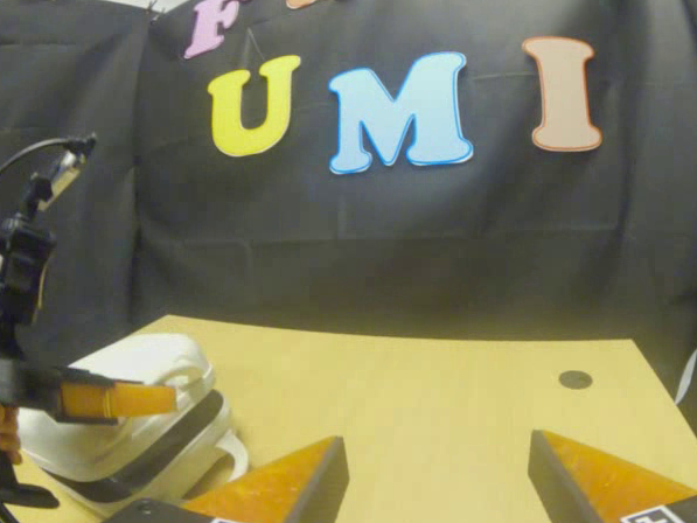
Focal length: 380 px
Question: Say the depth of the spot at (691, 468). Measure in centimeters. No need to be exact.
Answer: The spot at (691, 468) has a depth from the camera of 22 cm.

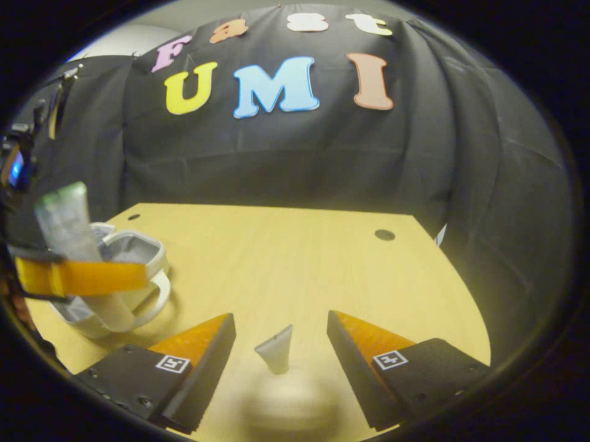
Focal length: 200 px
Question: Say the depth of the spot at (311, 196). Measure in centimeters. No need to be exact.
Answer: The spot at (311, 196) has a depth from the camera of 74 cm.

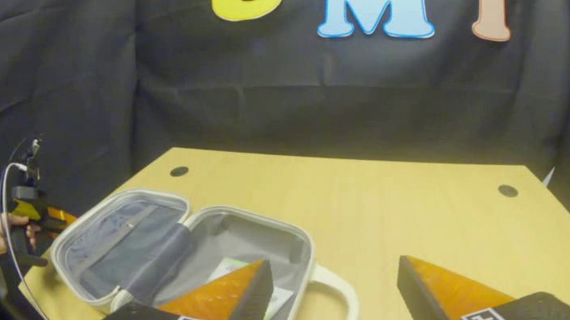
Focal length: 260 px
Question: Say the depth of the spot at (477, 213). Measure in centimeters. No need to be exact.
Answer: The spot at (477, 213) has a depth from the camera of 41 cm.

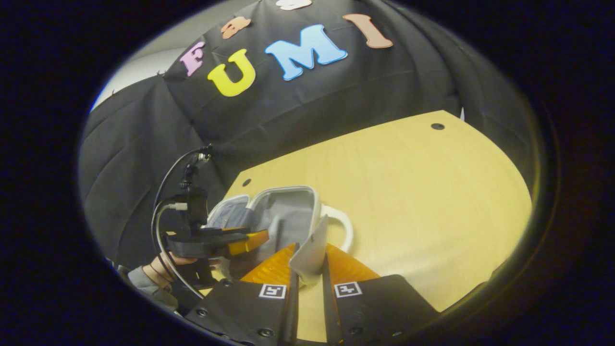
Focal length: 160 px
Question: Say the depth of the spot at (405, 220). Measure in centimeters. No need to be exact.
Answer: The spot at (405, 220) has a depth from the camera of 26 cm.

